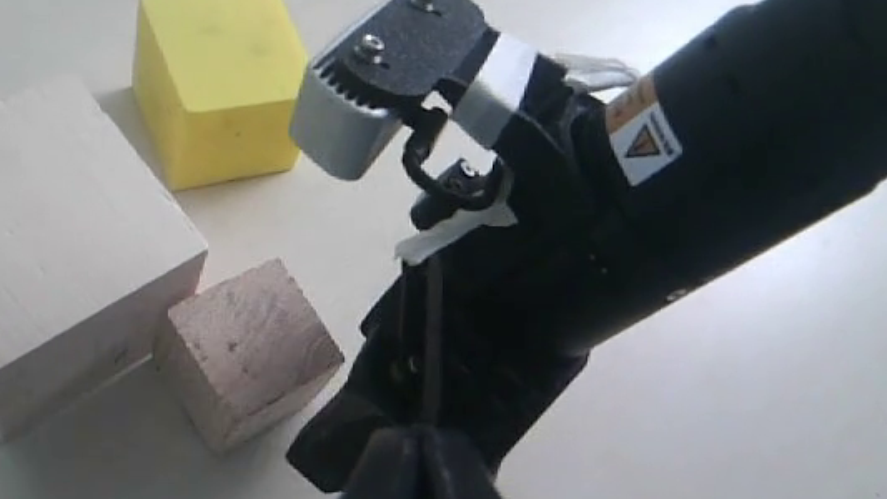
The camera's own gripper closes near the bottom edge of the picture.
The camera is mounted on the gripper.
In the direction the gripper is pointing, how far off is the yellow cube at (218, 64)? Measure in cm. Close to 24.4 centimetres.
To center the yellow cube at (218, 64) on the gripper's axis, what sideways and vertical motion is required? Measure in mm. The alignment correction needed for the yellow cube at (218, 64) in the gripper's frame is 83 millimetres to the left and 34 millimetres up.
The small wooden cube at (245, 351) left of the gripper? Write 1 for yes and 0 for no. 1
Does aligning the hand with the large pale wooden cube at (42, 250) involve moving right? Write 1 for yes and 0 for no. 0
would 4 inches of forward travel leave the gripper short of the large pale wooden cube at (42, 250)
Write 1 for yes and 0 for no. 1
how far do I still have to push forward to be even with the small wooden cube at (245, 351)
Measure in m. Looks like 0.166 metres.
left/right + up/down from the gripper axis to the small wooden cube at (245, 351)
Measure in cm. Move 6.4 centimetres to the left and 5.9 centimetres down.
